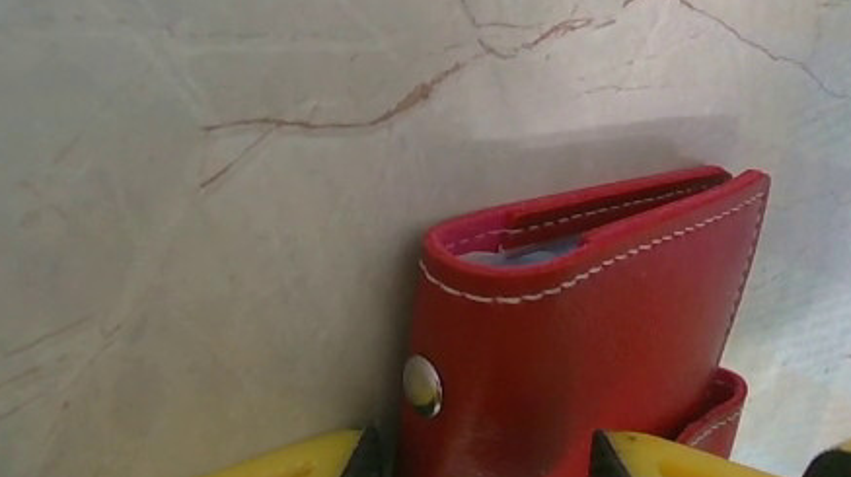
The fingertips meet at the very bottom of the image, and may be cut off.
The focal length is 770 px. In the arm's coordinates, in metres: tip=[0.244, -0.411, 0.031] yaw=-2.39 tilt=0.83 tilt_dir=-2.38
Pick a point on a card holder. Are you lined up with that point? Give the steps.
Card holder: at (589, 298)
Spot straight below the gripper: (486, 470)
Error right in the image ≈ 0.011 m
Error up in the image ≈ 0.022 m
Image right, in the arm's axes = (cos(yaw), sin(yaw)) = (cos(-2.39), sin(-2.39)) = (-0.731, -0.683)
Image up, in the arm's axes = (-sin(yaw), cos(yaw)) = (0.683, -0.731)
Move = error right × image right + error up × image up = 0.011 × (-0.731, -0.683) + 0.022 × (0.683, -0.731) = (0.007, -0.024) m
New position = tip + move = (0.244, -0.411) + (0.007, -0.024) = (0.251, -0.435) m
Length of the move = √(0.007² + (-0.024)²) = 0.025 m
Lined up (within 0.02 m)? 0.025 ≥ 0.02, so no
